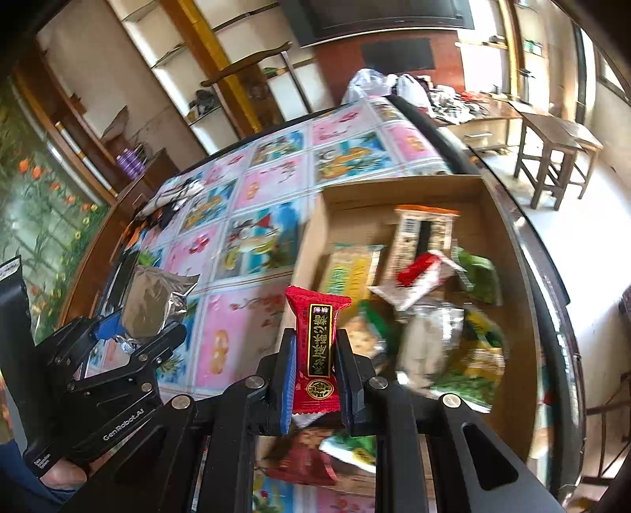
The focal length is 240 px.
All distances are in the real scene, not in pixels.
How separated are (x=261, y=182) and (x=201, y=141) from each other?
1262 mm

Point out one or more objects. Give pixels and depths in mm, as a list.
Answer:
- cardboard box (395, 188): 261 mm

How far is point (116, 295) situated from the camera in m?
0.42

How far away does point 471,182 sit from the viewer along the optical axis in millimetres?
223

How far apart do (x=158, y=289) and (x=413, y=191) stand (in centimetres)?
27.9

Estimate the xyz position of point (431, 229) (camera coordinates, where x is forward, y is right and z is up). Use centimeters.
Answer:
(21.6, 11.8, 4.2)

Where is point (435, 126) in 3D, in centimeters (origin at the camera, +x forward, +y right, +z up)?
(35.9, 23.9, 28.1)

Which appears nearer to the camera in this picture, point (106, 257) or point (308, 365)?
point (308, 365)

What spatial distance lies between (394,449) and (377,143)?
431mm

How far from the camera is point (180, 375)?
0.839ft

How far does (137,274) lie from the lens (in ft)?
0.56

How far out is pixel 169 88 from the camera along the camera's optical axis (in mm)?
966

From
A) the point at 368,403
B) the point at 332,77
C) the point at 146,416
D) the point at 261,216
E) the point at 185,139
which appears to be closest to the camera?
the point at 368,403

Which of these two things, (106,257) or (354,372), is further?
(106,257)

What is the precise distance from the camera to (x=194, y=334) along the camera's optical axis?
0.931 ft

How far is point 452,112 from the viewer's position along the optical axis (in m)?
1.03

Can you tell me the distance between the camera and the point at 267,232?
0.34 meters

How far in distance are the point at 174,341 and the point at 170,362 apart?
16.3cm
